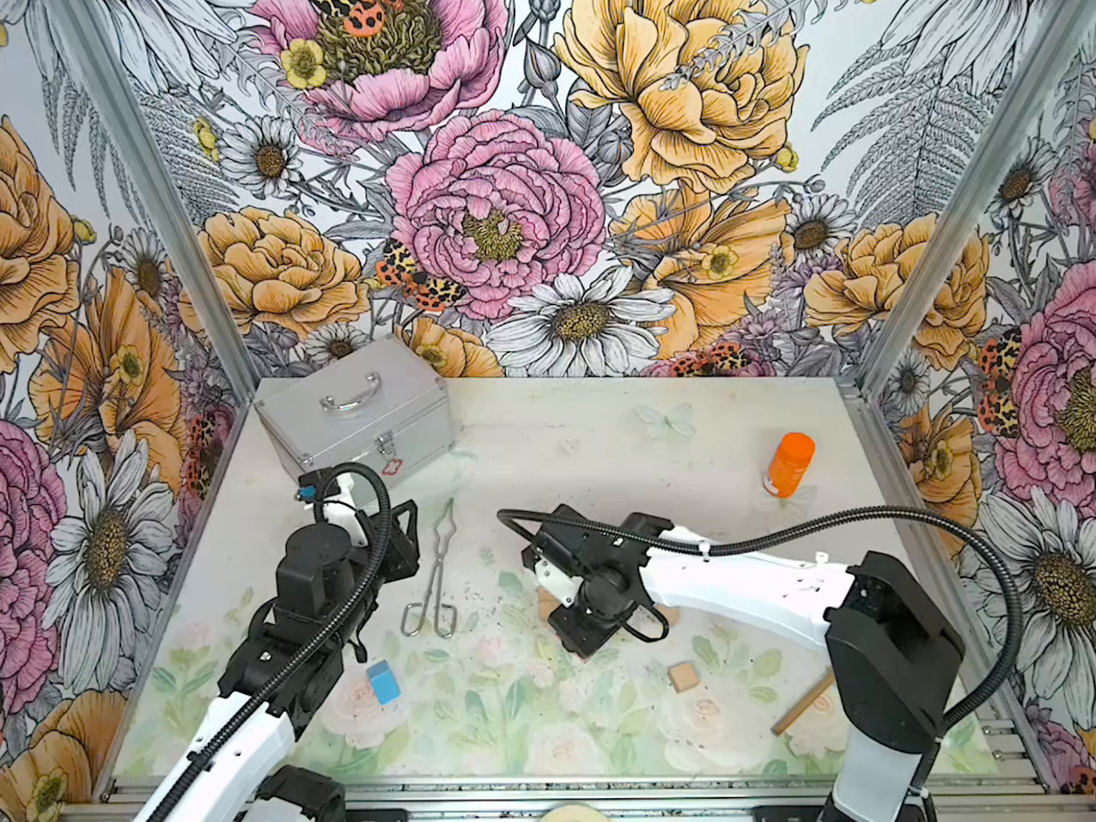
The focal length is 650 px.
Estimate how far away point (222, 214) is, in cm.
99.4
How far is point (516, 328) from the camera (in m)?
1.175
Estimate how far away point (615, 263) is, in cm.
107.2
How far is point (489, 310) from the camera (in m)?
1.139
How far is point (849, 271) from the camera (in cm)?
109.7
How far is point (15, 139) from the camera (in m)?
0.702
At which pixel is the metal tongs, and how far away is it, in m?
(445, 612), 0.932 m
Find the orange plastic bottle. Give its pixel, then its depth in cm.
(796, 451), 101.5 cm
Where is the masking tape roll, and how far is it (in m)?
(587, 813), 0.748 m
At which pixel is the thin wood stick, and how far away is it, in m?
(805, 702), 0.859 m
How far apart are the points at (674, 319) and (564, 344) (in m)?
0.202
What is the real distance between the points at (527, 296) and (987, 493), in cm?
77.6
